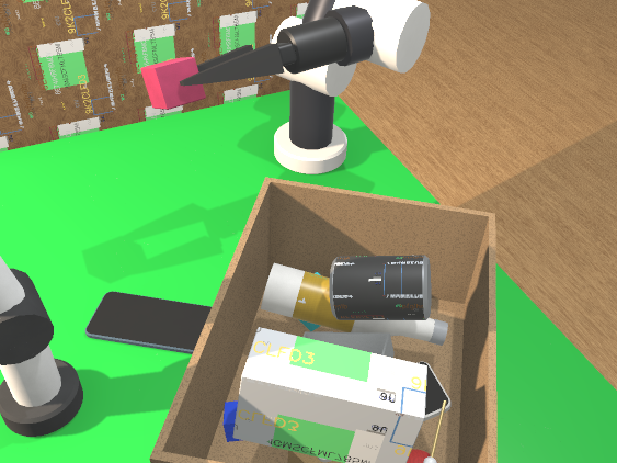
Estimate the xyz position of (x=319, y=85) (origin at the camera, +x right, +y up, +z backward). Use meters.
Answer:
(0.017, 0.227, -1.045)

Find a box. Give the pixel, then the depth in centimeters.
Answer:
[330,402], 60.4 centimeters

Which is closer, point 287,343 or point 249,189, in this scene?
point 287,343

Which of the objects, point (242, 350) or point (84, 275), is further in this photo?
point (84, 275)

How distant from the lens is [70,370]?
82.1 centimetres

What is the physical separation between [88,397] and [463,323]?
0.492 m

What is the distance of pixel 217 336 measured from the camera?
0.731 m

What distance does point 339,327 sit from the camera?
0.835 m

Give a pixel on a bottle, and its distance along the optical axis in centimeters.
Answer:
(315, 307), 82.4 centimeters

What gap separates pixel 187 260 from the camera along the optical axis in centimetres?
100.7

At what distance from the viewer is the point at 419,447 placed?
2.594 ft

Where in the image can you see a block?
(169,83)

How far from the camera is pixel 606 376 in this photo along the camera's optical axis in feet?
6.135

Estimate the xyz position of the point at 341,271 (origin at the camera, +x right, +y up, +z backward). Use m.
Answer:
(0.037, -0.045, -0.760)

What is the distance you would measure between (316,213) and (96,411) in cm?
35.8

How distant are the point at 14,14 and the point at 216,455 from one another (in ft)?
2.370

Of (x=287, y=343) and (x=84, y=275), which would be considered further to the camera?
(x=84, y=275)

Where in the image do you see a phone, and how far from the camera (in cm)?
[148,322], 91.1 cm

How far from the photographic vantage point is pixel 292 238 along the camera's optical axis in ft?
3.076

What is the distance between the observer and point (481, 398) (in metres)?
0.683

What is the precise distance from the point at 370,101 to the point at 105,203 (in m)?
1.955
